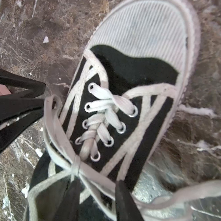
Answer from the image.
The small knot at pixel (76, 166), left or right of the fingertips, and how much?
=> My estimate is 14 millimeters left.
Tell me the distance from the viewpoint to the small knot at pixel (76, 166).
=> Roughly 105 millimeters from the viewpoint.
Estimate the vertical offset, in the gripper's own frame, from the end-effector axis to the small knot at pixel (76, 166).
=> A correction of 3 millimeters up.
